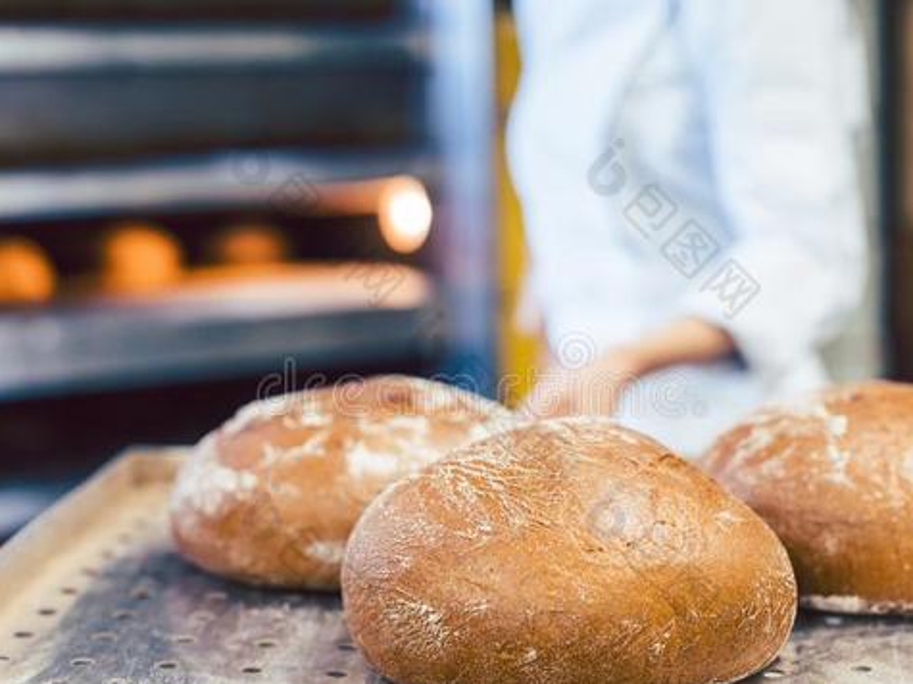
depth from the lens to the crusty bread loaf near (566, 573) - 109 cm
